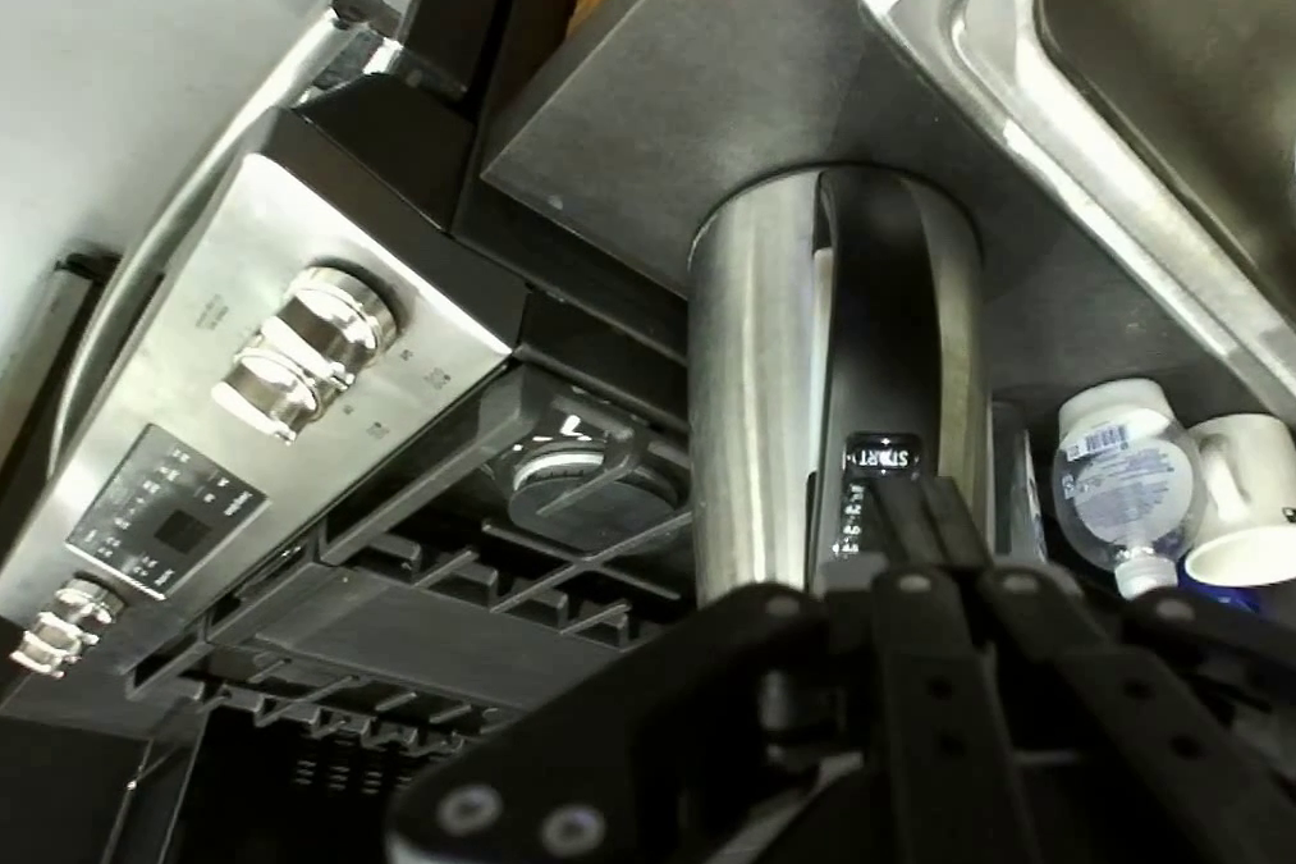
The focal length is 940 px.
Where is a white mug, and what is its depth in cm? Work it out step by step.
Position in the image: (1259, 501)
Endpoints: (1260, 415), (1260, 585)
Size in pixels = 585 - 415 = 170 px
Real size ≈ 10.9 cm
Depth = focal length × real size / size in pixels = 940 × 10.9 / 170 = 60.3 cm
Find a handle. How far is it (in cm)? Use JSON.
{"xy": [882, 296], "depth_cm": 31.4}
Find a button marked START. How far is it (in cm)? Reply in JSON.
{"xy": [883, 455], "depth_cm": 30.3}
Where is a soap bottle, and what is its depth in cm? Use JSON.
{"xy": [1126, 480], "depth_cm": 55.6}
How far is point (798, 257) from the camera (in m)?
0.425
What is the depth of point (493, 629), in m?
0.718
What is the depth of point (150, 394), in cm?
54.5
